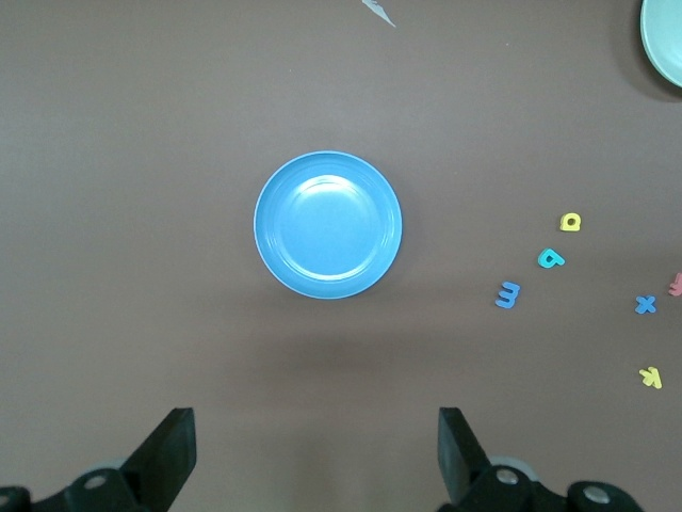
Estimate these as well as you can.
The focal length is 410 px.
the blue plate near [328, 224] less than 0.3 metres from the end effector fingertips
no
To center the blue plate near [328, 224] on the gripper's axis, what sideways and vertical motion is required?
0.012 metres to the left, then 0.076 metres up
